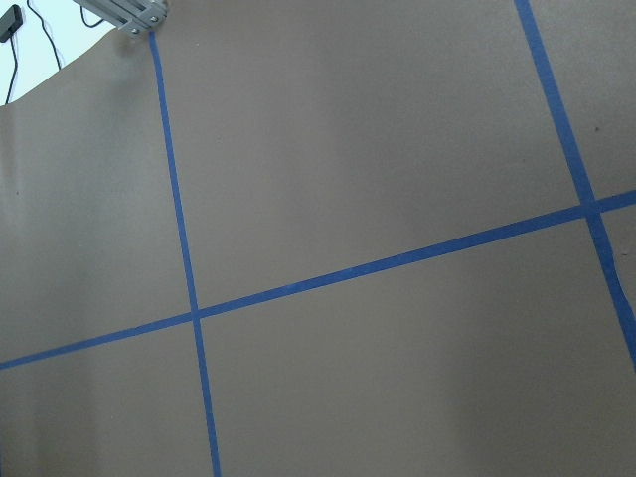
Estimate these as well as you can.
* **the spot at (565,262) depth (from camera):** 35 centimeters
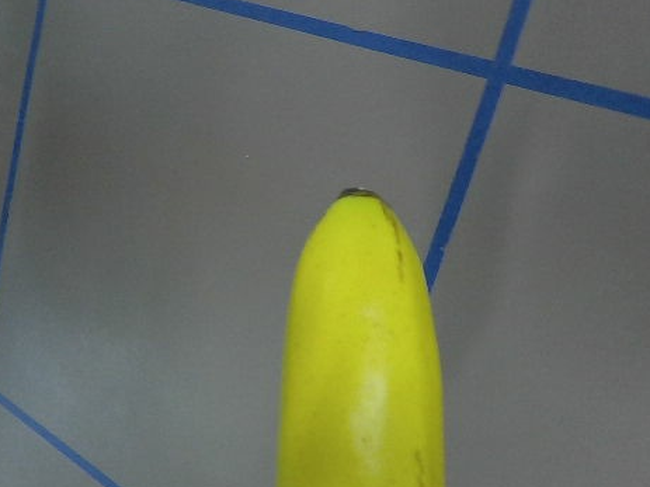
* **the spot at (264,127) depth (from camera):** 45 centimeters
